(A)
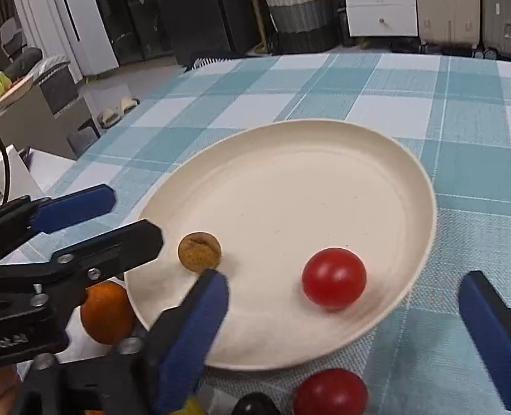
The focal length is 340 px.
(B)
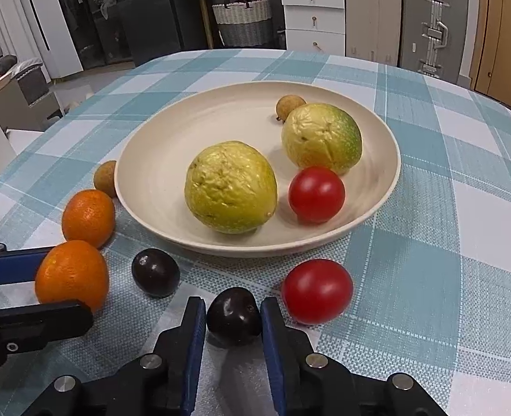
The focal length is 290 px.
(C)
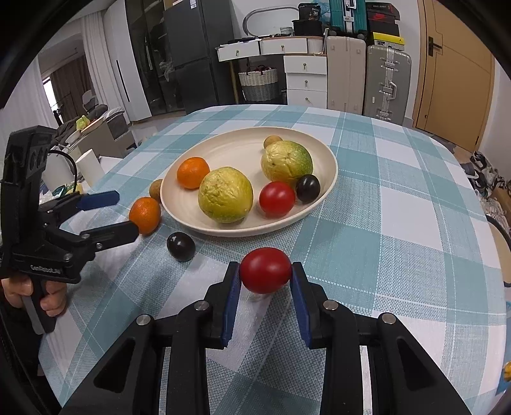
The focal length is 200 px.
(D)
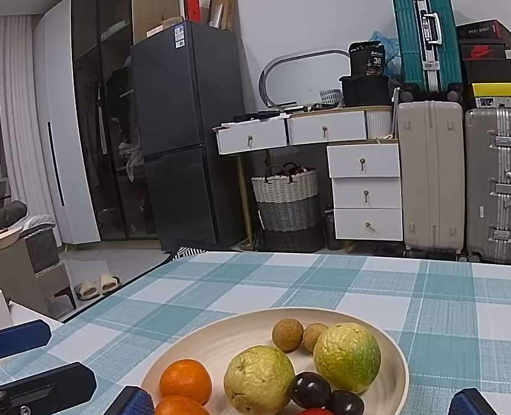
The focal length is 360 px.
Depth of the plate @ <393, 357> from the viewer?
Roughly 24.8cm from the viewpoint.
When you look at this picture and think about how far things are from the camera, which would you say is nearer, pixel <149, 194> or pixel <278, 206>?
Pixel <278, 206> is closer to the camera.
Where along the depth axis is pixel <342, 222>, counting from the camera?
It's roughly 192.5cm from the lens.
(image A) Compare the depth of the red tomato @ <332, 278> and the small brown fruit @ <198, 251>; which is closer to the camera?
The closer one is the red tomato.
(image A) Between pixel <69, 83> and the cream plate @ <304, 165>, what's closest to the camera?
That's the cream plate @ <304, 165>.
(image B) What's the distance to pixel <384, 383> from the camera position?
The camera is 6.7cm from pixel <384, 383>.
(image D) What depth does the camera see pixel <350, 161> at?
It's roughly 182.1cm from the lens.
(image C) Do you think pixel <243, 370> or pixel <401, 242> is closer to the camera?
It's pixel <243, 370>.
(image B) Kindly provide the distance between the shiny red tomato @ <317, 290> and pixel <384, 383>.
Around 5.7cm.
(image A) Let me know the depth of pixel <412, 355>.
15.1cm or so.
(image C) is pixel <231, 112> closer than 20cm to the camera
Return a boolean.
false
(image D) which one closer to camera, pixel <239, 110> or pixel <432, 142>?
Closer: pixel <432, 142>
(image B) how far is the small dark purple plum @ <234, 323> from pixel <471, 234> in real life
Somewhere around 17.8cm.
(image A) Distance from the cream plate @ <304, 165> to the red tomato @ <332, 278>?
Around 13.3cm.
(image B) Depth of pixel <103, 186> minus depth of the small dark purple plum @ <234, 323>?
I'd say 8.6cm.
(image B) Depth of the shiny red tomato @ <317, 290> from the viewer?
Close to 12.1cm.
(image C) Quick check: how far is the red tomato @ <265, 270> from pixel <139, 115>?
About 375.3cm, straight-line.
